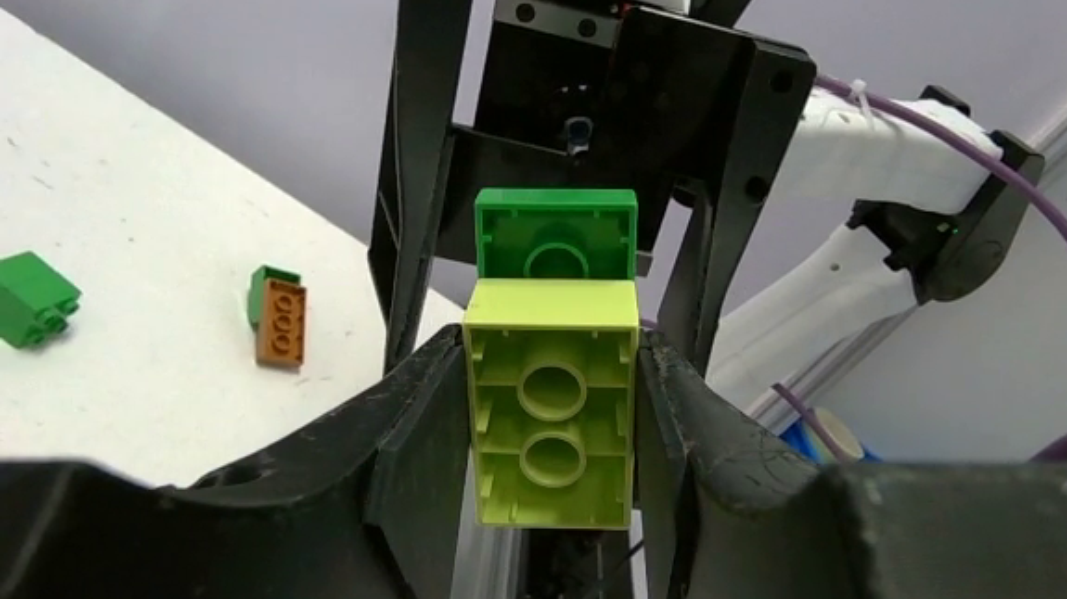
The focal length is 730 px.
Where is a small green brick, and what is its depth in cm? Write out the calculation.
Location: (550, 232)
Opposite edges: (475, 234), (635, 234)
Size in the image = 635 - 475 = 160 px
Physical size ≈ 3.2 cm
Depth = focal length * physical size / size in the image = 730 * 3.2 / 160 = 14.6 cm
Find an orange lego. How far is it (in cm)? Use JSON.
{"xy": [282, 316], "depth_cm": 54.2}
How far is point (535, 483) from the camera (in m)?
0.142
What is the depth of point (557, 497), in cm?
14.3
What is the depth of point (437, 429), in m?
0.103
